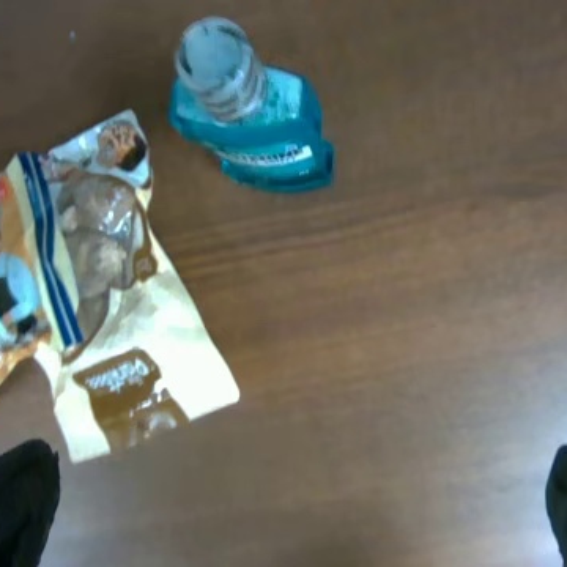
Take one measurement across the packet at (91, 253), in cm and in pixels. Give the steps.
Physical span ≈ 21.9 cm
Endpoints: (53, 149), (157, 431)
Span in pixels = sqrt((157 - 53)^2 + (431 - 149)^2) = 301 px
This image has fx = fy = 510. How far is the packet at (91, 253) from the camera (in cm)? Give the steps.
Distance = focal length * physical span / span in pixels = 510 * 21.9 / 301 = 37.1 cm
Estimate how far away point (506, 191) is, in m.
0.35
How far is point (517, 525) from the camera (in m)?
0.35
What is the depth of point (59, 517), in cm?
39.1
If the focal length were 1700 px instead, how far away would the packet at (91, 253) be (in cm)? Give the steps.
Distance = focal length * physical span / span in pixels = 1700 * 21.9 / 301 = 123.7 cm
